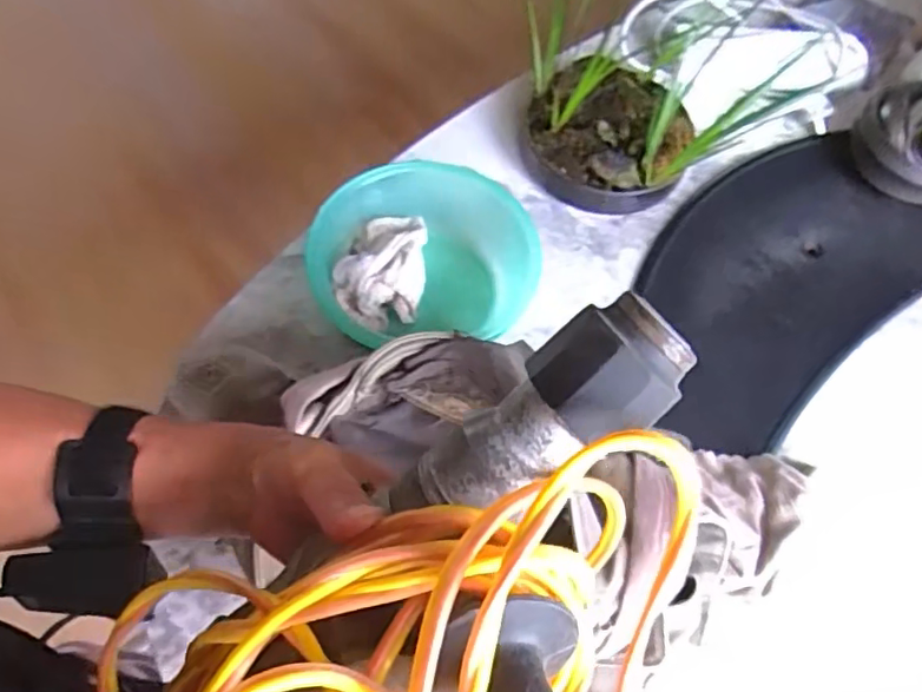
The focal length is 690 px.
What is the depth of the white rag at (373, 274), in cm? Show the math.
Opposite edges: (378, 217), (378, 333)
Actual size ~ 11.8 cm
Size in pixels = 333 - 217 = 116 px
Depth = focal length * actual size / size in pixels = 690 * 11.8 / 116 = 70.2 cm
